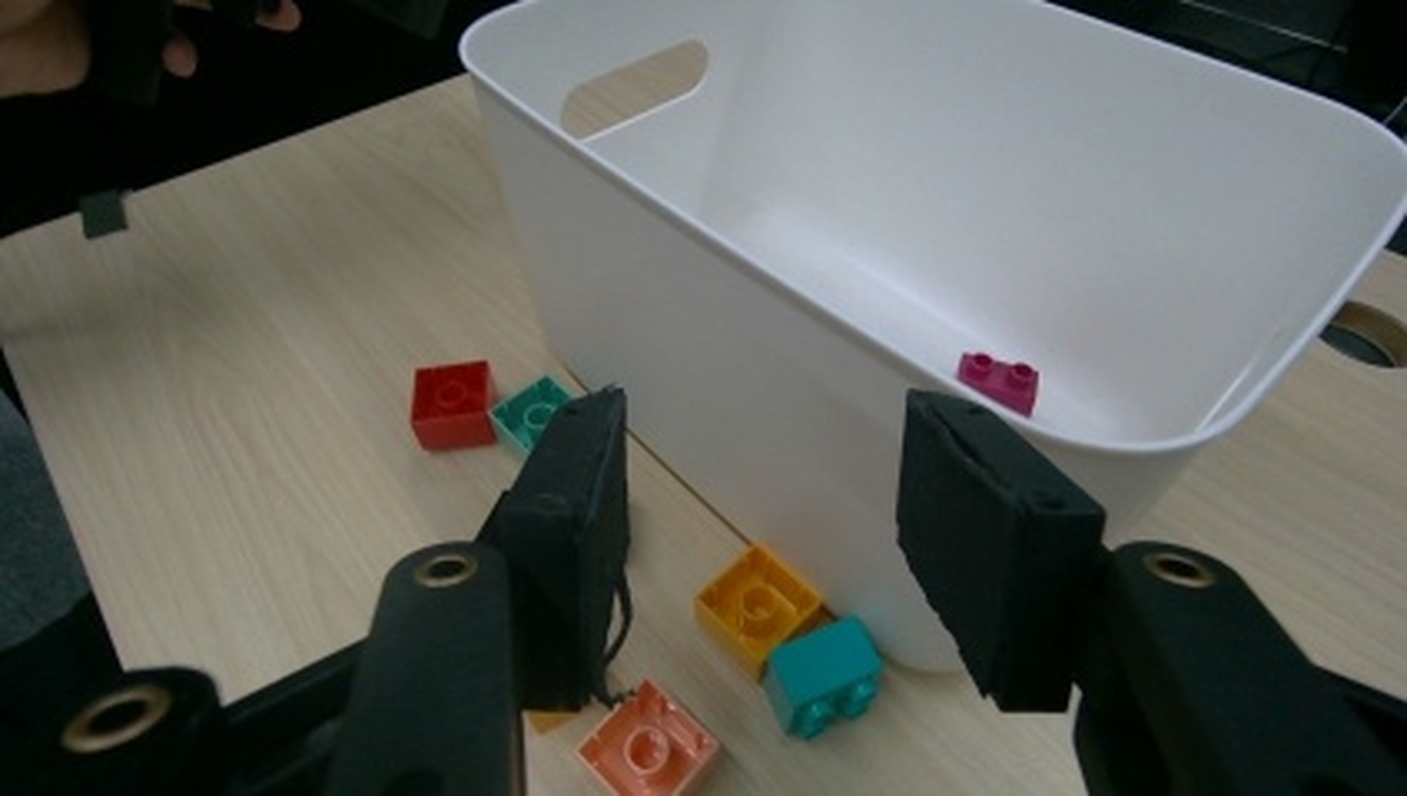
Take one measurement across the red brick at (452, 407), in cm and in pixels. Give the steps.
Real span ≈ 3.7 cm
Edge pixels: (450, 367), (455, 450)
Span in pixels = sqrt((455 - 450)^2 + (450 - 367)^2) = 83 px
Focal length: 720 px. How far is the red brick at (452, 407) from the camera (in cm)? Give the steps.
Distance from the camera = focal length * real span / span in pixels = 720 * 3.7 / 83 = 32.1 cm
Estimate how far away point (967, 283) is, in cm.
34.4
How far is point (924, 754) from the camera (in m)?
0.234
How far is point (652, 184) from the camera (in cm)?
35.4
